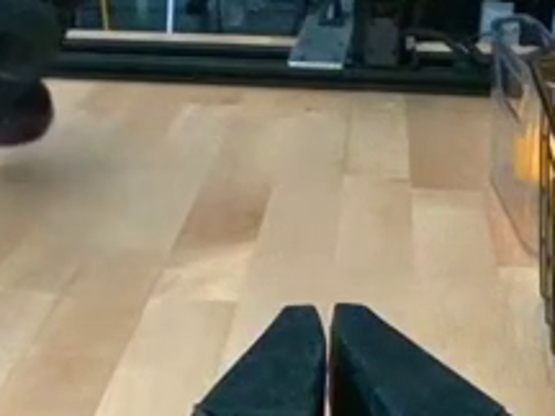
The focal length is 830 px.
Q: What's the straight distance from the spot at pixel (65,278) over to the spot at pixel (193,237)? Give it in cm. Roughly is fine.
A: roughly 8 centimeters
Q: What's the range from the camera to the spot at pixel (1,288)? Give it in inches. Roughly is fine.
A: roughly 17 inches
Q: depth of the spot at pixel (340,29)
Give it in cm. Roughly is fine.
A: roughly 81 centimeters
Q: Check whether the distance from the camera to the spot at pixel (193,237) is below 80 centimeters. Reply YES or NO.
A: YES
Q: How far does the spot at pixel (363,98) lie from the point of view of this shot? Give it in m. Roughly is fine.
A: roughly 0.71 meters
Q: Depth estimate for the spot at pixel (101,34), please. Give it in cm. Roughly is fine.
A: roughly 84 centimeters
